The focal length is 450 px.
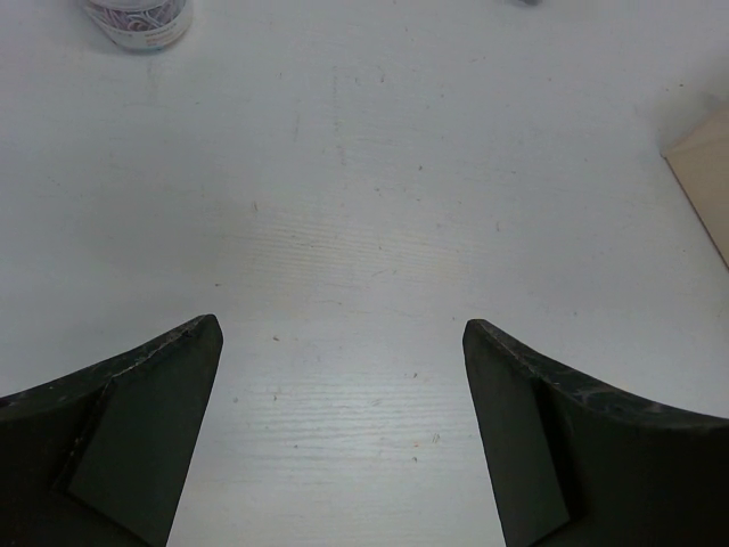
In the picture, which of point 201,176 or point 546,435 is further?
point 201,176

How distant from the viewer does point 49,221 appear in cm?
24.2

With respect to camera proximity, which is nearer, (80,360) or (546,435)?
(546,435)

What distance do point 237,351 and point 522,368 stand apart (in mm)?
200

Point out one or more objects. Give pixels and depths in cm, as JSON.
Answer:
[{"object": "white table", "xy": [365, 205], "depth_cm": 28.8}]

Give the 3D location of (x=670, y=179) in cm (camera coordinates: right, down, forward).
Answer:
(25.1, -7.8, 35.4)

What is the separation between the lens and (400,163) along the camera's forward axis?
0.295 m

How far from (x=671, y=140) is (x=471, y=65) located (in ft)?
0.599

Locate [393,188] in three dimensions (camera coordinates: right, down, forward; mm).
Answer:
(25, -58, 293)

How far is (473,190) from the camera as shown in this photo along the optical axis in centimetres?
30.8

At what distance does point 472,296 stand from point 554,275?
6.8 cm

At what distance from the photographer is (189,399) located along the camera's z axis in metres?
0.125

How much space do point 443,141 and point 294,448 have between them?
0.222m

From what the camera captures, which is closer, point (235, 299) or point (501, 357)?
point (501, 357)

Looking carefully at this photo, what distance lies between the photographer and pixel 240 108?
270 mm

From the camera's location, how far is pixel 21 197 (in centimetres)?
23.9

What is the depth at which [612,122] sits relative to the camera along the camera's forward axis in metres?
0.340

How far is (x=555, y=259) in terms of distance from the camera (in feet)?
1.064
